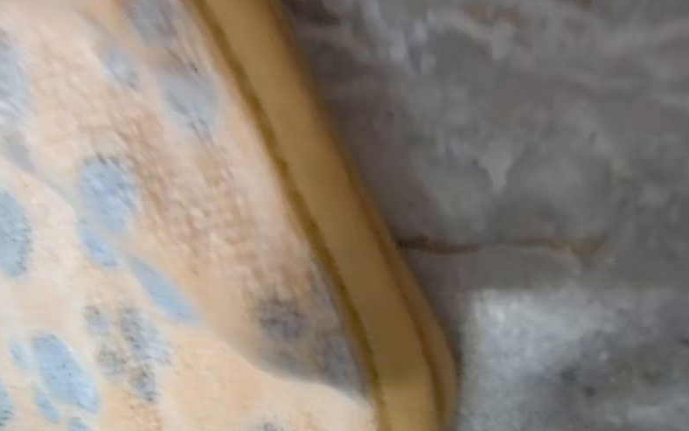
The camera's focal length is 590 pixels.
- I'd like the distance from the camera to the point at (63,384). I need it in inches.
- 6.2 inches
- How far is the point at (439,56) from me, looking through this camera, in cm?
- 8.6 centimetres
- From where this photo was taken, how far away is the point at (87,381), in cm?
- 15.0 centimetres
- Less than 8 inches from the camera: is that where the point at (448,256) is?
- yes
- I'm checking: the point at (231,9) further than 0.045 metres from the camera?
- yes
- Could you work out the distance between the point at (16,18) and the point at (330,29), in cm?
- 5.4 centimetres
